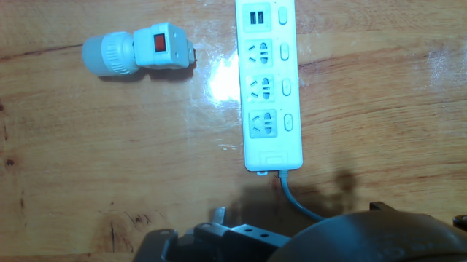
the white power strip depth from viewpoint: 39.1 centimetres.
